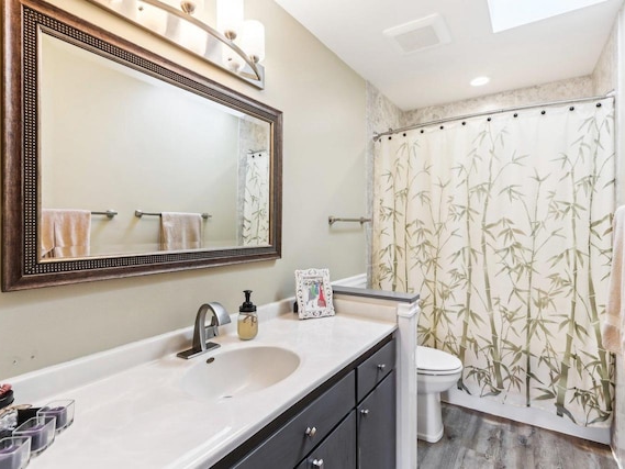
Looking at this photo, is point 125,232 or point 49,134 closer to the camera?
point 49,134

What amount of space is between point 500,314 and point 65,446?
2.27 meters

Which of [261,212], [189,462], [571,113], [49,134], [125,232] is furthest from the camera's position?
[571,113]

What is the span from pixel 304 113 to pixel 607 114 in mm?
1720

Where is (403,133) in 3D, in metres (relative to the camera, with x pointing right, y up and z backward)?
(0.71, 0.78, -2.53)

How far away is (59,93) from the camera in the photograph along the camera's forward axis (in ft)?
3.10

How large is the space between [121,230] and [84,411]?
0.53m

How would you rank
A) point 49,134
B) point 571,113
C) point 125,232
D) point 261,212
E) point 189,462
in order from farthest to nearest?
point 571,113, point 261,212, point 125,232, point 49,134, point 189,462

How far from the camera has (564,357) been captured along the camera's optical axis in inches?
77.8

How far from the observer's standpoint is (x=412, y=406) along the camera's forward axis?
1.57 meters

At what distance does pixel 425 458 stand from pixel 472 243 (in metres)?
1.34

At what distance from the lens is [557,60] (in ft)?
7.24

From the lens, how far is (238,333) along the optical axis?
133cm

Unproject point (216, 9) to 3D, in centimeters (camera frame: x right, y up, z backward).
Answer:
(-39, 92, -135)

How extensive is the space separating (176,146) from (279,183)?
555 millimetres

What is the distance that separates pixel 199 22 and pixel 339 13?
0.96 m

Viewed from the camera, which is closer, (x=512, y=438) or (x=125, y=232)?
(x=125, y=232)

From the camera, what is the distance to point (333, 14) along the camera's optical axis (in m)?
1.78

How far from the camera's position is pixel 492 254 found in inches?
85.0

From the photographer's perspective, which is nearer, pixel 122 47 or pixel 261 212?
pixel 122 47

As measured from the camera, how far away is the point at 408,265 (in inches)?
97.9

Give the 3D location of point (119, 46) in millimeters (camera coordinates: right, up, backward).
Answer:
(-614, 598, -1063)

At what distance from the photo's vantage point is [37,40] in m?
0.89
